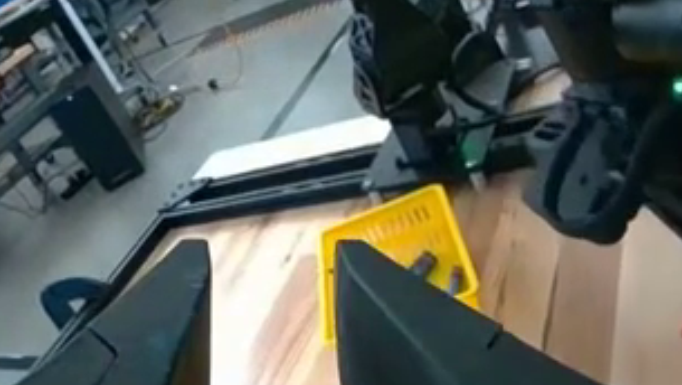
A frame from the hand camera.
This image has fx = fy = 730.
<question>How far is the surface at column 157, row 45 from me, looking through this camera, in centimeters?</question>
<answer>About 557.8 centimeters from the camera.</answer>
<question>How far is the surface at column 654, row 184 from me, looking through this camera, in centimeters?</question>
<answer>About 42.4 centimeters from the camera.</answer>
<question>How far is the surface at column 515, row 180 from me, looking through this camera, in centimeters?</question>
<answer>About 70.0 centimeters from the camera.</answer>
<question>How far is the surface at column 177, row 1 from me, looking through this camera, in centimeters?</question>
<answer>About 579.1 centimeters from the camera.</answer>
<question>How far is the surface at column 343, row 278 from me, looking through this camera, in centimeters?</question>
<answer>About 9.7 centimeters from the camera.</answer>
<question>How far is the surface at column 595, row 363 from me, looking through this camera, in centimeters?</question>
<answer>About 49.0 centimeters from the camera.</answer>
